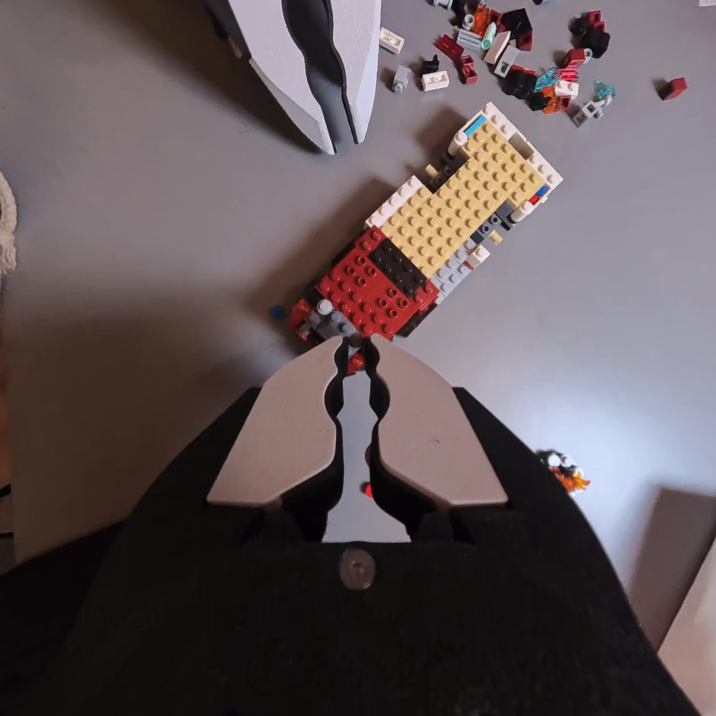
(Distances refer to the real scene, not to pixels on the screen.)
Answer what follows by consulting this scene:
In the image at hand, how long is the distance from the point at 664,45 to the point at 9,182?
434mm

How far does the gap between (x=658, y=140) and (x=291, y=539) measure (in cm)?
32.5

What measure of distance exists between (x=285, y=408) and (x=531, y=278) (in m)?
0.19

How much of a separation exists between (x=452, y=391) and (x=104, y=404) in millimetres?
195

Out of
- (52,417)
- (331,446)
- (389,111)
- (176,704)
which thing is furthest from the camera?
(389,111)

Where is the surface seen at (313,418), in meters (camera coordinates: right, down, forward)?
(-0.013, 0.017, 0.084)

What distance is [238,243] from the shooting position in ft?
0.60

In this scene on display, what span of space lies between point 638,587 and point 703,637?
3.6 cm

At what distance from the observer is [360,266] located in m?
0.16

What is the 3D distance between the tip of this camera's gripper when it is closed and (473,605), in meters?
0.11

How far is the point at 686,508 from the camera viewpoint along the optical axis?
0.20 meters

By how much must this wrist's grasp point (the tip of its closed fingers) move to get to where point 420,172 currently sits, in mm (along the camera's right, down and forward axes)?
(40, -112, 50)

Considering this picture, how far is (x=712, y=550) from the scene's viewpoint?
19.5 centimetres

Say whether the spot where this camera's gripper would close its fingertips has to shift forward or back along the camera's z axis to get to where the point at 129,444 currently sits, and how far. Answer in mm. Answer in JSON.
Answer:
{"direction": "forward", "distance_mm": 31}

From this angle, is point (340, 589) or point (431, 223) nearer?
point (340, 589)

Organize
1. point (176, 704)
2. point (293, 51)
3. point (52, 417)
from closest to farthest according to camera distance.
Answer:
point (176, 704)
point (293, 51)
point (52, 417)

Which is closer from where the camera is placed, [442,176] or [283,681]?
[283,681]

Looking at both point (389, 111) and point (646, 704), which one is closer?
point (646, 704)

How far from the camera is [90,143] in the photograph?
0.18 m

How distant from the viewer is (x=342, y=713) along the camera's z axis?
0.04m

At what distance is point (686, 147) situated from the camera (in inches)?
8.24

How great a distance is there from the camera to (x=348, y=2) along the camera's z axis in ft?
0.45

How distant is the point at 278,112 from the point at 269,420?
20.2 centimetres

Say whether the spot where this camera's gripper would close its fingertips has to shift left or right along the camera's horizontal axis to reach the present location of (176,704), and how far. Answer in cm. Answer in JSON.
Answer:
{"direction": "left", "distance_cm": 2.2}

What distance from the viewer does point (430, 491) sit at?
0.07 meters

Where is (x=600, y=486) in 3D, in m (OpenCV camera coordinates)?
(0.159, 0.084, 0.197)

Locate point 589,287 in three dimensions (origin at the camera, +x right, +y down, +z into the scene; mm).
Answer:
(155, -47, 201)
